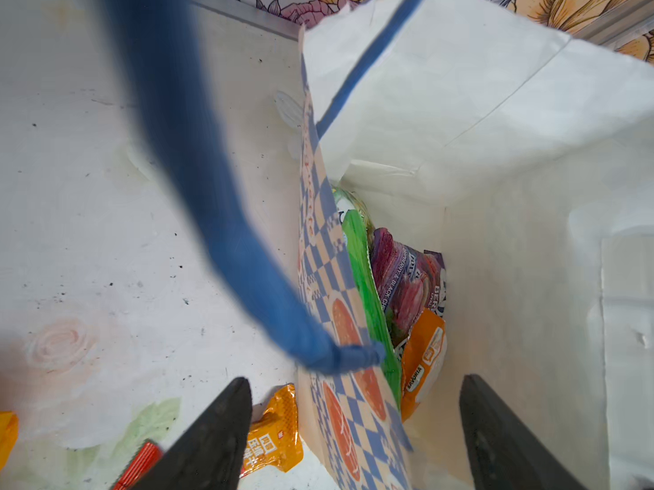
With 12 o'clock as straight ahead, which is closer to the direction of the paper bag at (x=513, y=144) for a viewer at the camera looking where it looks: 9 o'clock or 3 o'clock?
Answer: 3 o'clock
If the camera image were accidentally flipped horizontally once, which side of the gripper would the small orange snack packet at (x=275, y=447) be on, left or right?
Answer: right
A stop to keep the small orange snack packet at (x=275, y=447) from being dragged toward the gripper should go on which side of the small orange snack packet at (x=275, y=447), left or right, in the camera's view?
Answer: right
